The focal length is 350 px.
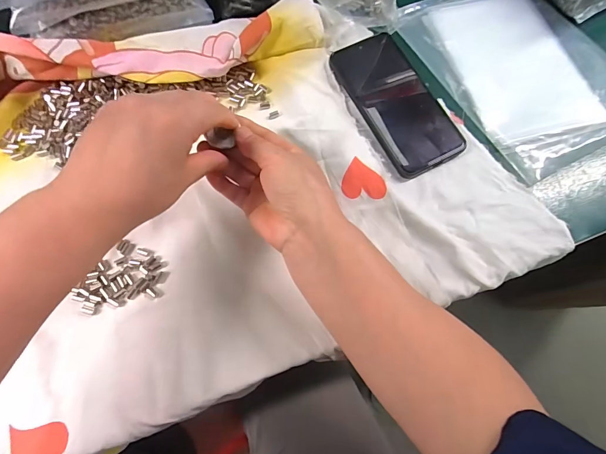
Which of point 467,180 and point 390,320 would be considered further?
point 467,180

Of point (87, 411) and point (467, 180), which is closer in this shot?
point (87, 411)

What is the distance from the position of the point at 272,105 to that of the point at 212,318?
229 millimetres

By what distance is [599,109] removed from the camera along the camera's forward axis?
1.194 ft

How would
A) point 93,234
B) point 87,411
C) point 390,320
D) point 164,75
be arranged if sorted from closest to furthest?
point 93,234 → point 390,320 → point 87,411 → point 164,75

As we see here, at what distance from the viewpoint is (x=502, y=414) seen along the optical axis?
0.218 meters

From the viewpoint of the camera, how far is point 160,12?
36.9 cm

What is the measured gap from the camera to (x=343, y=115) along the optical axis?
1.208ft

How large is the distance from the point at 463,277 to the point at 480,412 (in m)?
0.126

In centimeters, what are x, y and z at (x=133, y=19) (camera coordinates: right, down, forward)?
(-18.0, -22.0, 36.7)

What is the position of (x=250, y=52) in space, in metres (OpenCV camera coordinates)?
(-0.056, -0.186, 0.370)

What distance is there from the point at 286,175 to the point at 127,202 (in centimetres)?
10.1

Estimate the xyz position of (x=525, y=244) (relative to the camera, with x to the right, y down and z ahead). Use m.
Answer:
(0.207, 0.017, 0.323)

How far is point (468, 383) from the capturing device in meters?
0.221

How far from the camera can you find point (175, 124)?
0.214 m

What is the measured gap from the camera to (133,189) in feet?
0.678

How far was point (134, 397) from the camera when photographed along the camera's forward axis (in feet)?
0.901

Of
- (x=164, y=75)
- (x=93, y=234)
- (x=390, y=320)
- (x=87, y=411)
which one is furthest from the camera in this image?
(x=164, y=75)

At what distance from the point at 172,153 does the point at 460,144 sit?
0.278 m

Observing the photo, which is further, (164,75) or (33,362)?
(164,75)

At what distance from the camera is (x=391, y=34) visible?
0.413 meters

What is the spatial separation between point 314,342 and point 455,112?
0.282m

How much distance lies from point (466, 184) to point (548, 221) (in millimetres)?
81
